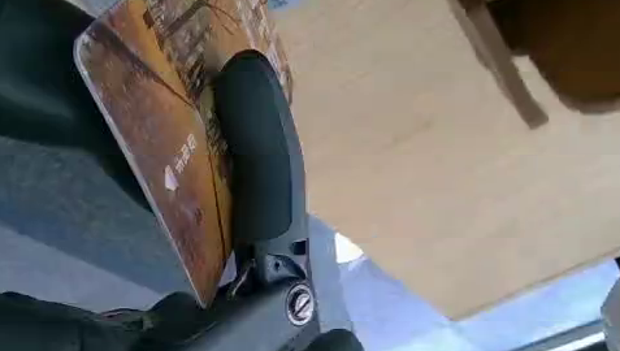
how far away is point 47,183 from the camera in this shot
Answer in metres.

1.415 m

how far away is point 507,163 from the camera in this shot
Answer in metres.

0.377 m

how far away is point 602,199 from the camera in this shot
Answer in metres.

0.449 m

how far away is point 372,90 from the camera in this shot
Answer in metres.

0.297 m

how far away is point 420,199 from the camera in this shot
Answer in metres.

0.390 m

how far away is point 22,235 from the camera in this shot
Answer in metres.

1.561 m

